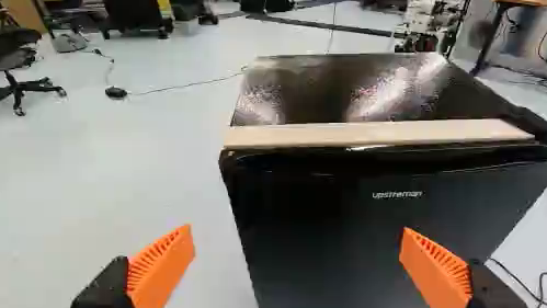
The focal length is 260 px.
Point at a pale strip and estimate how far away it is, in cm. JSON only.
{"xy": [377, 133], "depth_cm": 37.6}
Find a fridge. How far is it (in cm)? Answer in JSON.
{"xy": [339, 241], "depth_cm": 43.8}
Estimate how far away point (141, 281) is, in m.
0.12
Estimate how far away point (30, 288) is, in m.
0.97
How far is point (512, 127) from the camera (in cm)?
38.5
